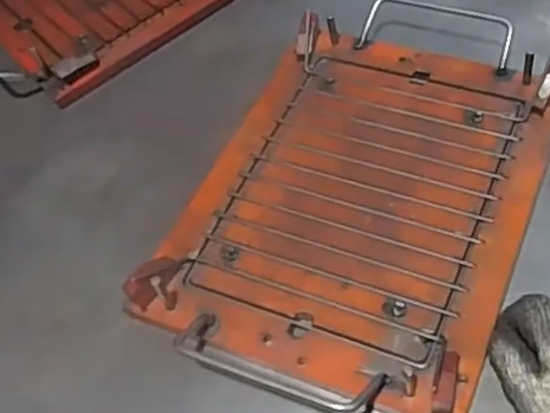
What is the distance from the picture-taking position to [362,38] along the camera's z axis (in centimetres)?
64.4

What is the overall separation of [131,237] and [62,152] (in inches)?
4.61

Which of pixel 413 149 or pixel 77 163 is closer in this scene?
pixel 413 149

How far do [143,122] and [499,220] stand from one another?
323 millimetres

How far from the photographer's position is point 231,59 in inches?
26.28

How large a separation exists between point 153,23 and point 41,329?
0.316 m

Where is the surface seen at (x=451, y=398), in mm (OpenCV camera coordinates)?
(106, 115, 435)

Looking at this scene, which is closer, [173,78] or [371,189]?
[371,189]

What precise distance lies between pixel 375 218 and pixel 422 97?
5.05 inches

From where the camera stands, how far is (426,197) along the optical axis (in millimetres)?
534

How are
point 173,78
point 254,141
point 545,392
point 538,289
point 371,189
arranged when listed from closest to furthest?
point 545,392
point 538,289
point 371,189
point 254,141
point 173,78

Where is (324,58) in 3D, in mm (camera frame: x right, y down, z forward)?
(44, -132, 645)

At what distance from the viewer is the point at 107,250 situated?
584mm

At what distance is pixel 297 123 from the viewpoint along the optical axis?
1.989 feet

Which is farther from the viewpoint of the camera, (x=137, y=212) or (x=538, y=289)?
(x=137, y=212)

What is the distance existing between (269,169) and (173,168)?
0.097 meters

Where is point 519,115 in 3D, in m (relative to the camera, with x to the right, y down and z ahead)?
(0.196, -0.073, 0.566)

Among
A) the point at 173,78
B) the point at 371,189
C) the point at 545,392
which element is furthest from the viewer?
the point at 173,78

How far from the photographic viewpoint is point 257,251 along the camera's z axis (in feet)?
1.762

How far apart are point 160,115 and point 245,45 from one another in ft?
0.326

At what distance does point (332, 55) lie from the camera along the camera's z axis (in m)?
0.646

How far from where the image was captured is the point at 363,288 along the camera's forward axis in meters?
0.502

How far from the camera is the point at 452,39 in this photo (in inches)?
24.65
